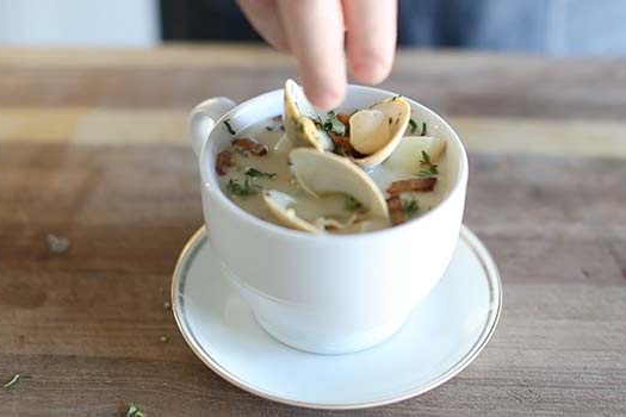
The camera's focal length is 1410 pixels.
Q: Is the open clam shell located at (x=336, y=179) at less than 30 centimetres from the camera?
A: no
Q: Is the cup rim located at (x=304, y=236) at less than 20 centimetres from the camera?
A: no
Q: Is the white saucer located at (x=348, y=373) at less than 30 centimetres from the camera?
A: no
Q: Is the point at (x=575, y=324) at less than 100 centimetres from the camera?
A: yes
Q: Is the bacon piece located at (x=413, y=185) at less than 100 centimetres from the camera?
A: yes
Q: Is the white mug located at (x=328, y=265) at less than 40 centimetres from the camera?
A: no
